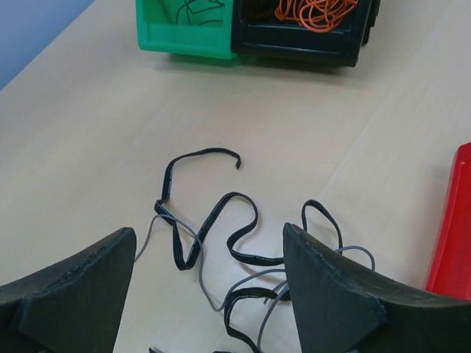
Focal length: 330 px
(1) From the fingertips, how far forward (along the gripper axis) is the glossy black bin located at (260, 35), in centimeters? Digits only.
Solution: 22.7
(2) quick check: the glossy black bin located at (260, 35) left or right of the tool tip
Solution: right
